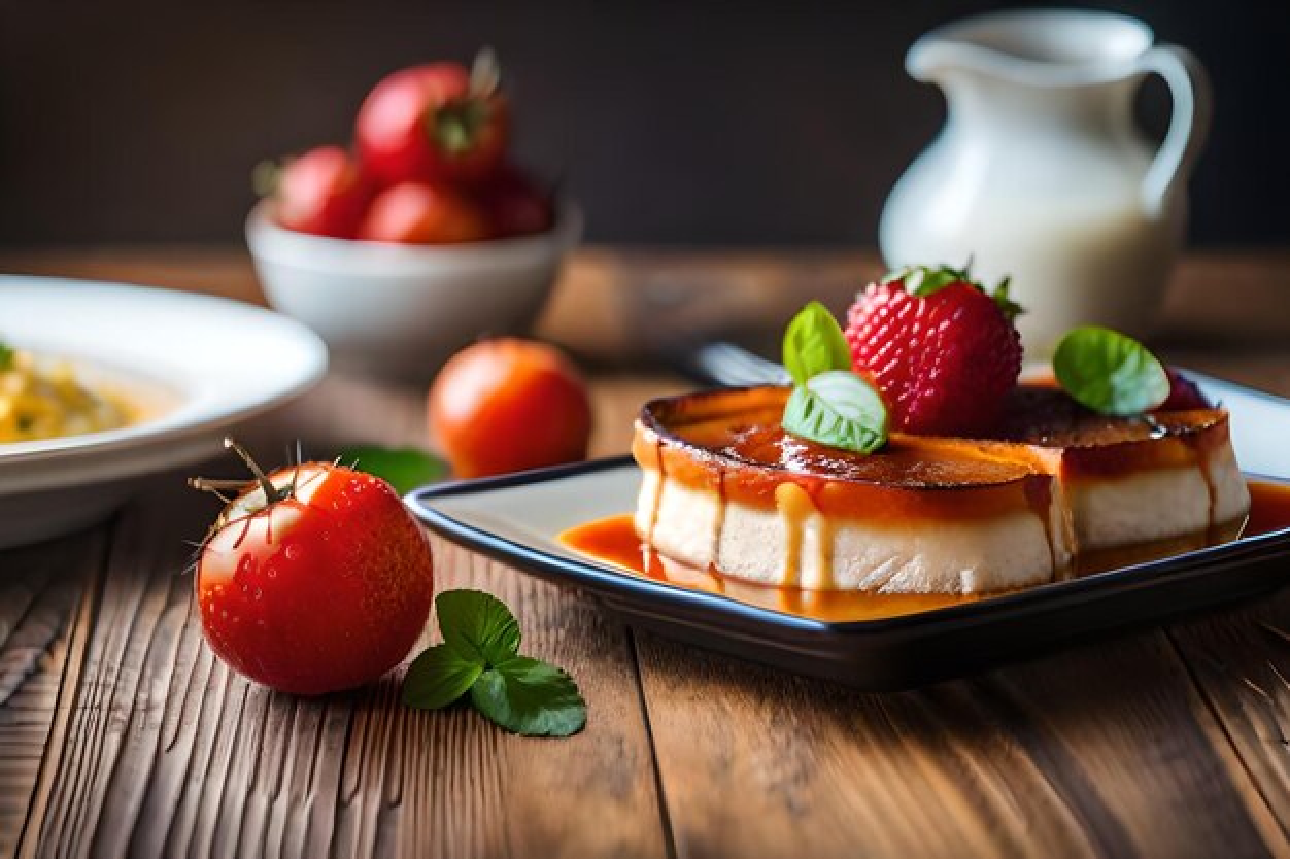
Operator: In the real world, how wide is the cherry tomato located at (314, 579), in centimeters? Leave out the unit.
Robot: 4.7
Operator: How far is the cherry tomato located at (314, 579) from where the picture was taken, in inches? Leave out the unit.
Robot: 23.3
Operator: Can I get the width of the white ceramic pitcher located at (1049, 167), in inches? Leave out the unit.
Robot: 4.0
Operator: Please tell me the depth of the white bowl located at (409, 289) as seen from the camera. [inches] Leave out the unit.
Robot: 33.6
